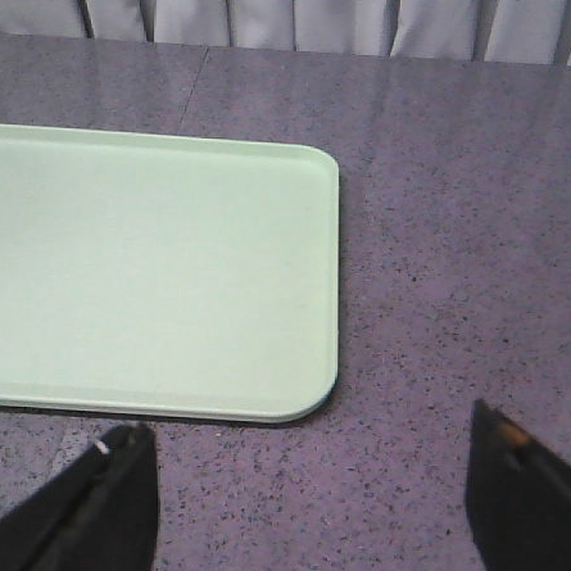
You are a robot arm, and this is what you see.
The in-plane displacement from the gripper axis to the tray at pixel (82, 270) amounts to 13.8 cm to the left and 5.4 cm down.
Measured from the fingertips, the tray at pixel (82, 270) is 31.4 cm away.
